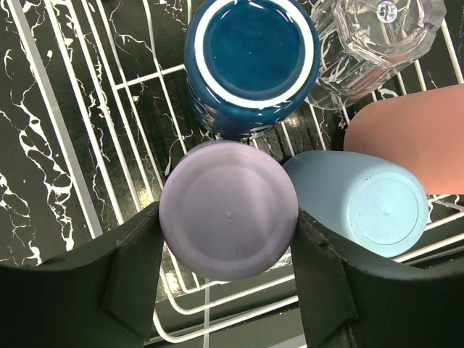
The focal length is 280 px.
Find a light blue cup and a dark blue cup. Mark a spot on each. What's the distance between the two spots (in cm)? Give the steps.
Light blue cup: pixel (363, 196), depth ~ 15.1 cm
Dark blue cup: pixel (254, 54), depth ~ 16.7 cm
Gap in the image plane ~ 10.1 cm
Depth gap = 16.7 - 15.1 = 1.6 cm
Total distance = sqrt(gap in the image plane**2 + depth gap**2) = sqrt(10.1**2 + 1.6**2) = 10.2 cm
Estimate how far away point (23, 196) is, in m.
0.27
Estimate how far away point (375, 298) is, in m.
0.06
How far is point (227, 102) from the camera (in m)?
0.16
